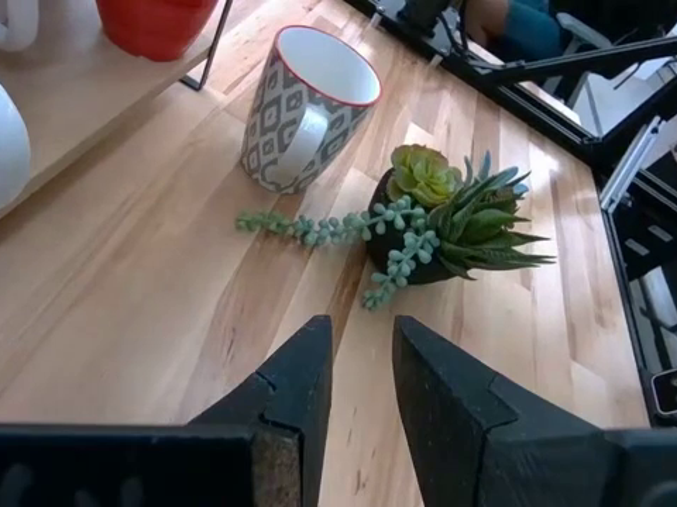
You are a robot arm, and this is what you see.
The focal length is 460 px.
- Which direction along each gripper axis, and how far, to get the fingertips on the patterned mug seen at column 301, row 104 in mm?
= 27 left, then 48 up, then 217 forward
